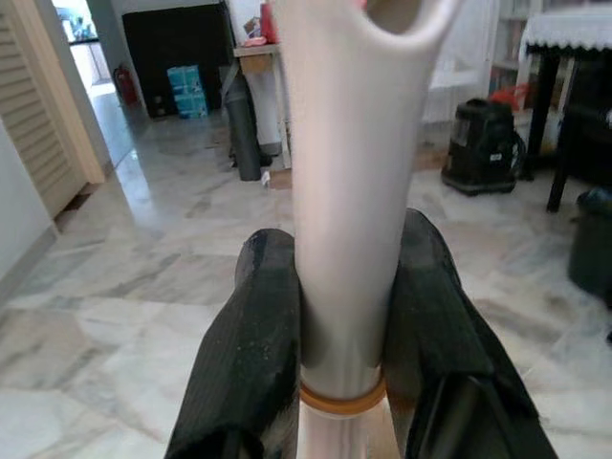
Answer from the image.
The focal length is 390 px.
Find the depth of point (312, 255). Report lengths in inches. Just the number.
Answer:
2.7
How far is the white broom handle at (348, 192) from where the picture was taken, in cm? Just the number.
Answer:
6.2
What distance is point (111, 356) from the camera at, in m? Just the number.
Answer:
1.079
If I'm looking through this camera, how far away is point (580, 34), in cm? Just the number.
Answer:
134.5
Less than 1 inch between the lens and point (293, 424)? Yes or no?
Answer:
No
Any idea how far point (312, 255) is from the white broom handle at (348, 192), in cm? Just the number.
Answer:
1.4
